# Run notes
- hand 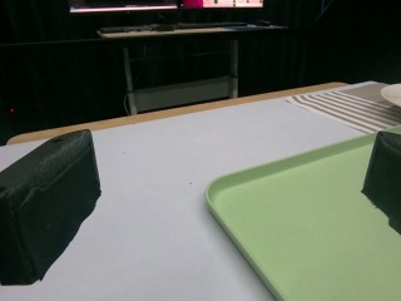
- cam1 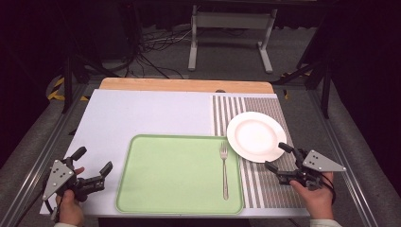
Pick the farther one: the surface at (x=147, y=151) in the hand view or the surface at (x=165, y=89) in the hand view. the surface at (x=165, y=89) in the hand view
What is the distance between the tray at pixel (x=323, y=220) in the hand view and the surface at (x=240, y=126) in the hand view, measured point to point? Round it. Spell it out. twenty-three centimetres
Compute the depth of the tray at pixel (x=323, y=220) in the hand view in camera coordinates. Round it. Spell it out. twenty-four centimetres
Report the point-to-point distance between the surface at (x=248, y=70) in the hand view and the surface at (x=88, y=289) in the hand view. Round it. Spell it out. one hundred ninety-five centimetres
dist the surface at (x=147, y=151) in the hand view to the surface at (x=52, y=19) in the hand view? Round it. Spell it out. one hundred forty-eight centimetres
